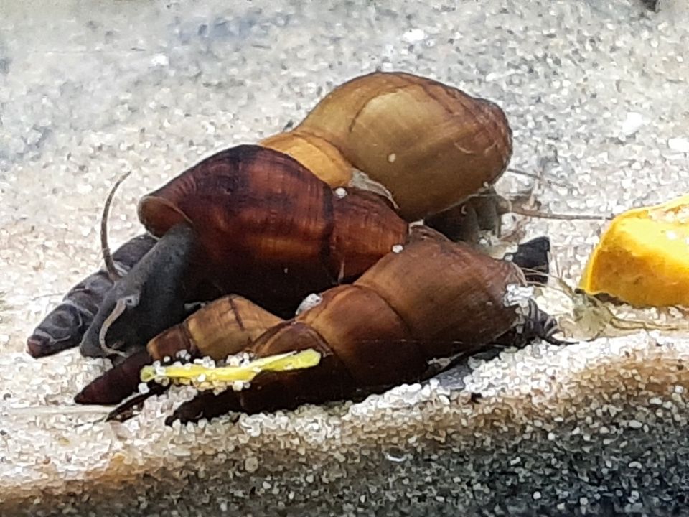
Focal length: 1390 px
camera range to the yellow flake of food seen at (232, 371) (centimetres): 18
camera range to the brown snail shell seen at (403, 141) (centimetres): 21
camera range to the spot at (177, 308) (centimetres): 19
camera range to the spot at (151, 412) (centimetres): 18
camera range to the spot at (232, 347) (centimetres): 18
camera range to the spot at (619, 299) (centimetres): 20
